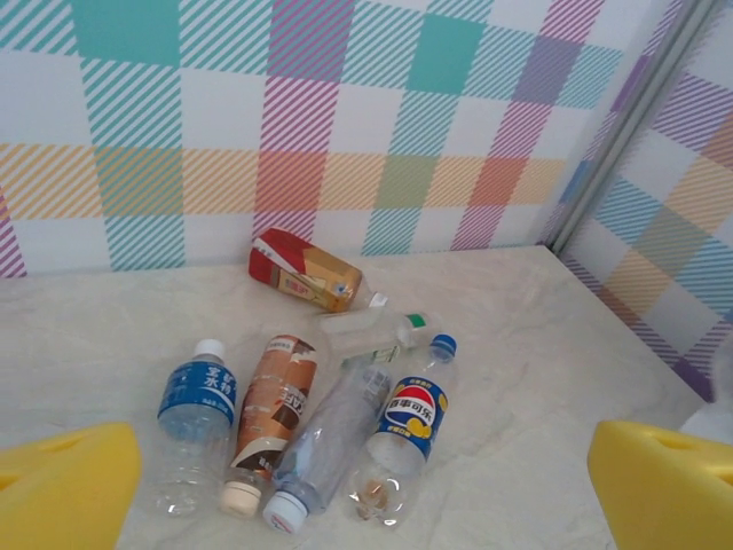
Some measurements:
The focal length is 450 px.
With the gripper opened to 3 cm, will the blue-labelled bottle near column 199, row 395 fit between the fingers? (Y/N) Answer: N.
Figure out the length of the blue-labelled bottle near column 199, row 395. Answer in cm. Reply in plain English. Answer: About 15.8 cm.
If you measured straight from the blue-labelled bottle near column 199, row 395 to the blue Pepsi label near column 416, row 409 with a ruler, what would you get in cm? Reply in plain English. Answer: Roughly 19.7 cm.
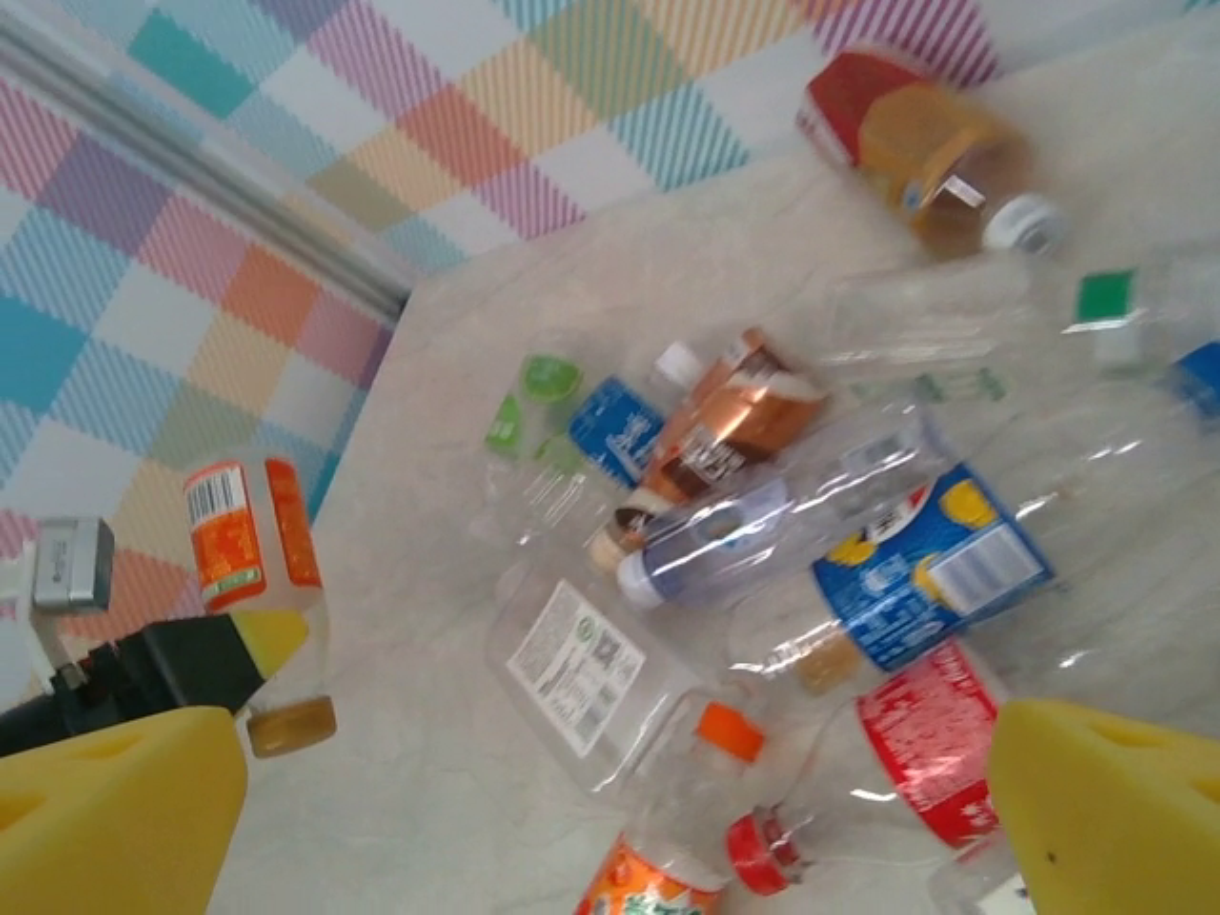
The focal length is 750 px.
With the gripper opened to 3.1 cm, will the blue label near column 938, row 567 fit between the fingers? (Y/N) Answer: N.
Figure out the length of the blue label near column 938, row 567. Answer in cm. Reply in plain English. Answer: About 7.5 cm.
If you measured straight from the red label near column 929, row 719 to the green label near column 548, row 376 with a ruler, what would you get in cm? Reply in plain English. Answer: Roughly 33.4 cm.
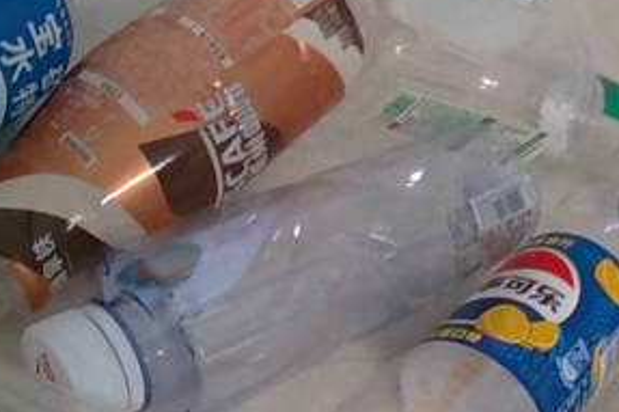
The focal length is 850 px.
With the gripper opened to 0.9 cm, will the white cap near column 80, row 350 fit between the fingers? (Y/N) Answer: N.
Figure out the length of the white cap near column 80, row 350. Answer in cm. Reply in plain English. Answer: About 3.1 cm.
